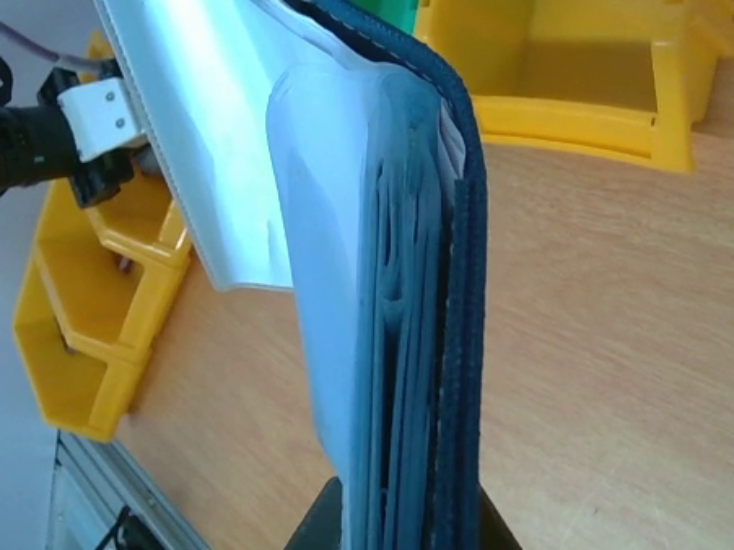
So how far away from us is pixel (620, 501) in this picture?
30.5 centimeters.
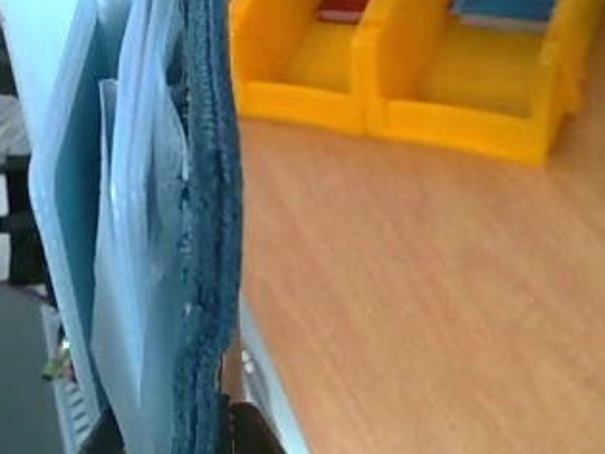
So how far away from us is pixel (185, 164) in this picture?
7.4 centimeters.
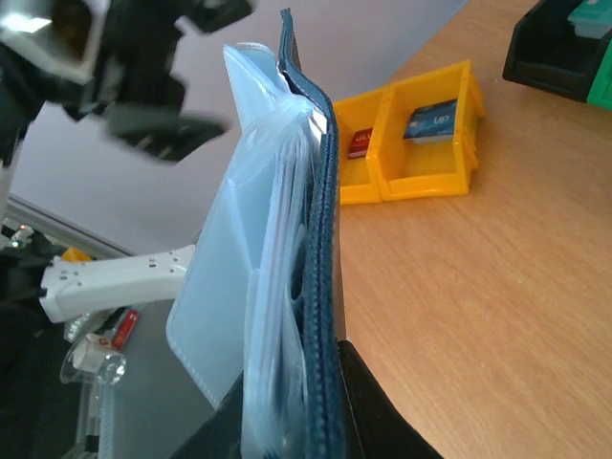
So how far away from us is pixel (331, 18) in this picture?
68.1 centimeters.
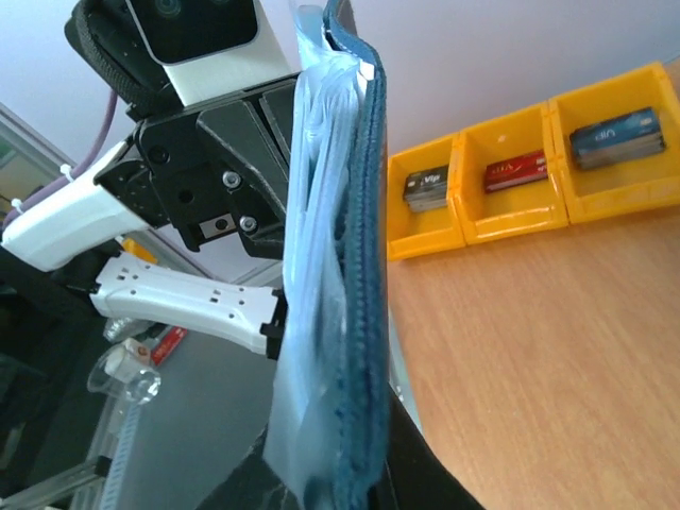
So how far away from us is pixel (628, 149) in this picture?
50.0 centimeters.
